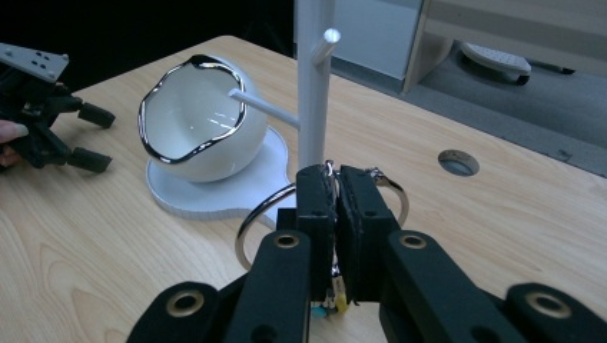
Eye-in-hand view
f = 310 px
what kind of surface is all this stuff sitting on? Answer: it's sitting on a light wood-grain table or desk.
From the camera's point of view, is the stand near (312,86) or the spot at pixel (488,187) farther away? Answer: the spot at pixel (488,187)
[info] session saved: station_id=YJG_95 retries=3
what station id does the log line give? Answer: the station id in the log line is YJG_95.
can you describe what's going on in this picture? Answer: a black gripper in the foreground is holding a metal ring near a white stand with pegs on its post. a white bowl-like container with a shiny silver wavy rim sits on the stand's base, and another black gripper pokes in from the left. it's all on a light wood-look table, with a grey floor behind it.
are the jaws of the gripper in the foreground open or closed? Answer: closed, or very nearly
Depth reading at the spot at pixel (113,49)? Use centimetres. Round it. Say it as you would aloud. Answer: one hundred three centimetres
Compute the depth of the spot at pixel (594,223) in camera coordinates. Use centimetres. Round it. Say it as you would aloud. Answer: thirty-three centimetres
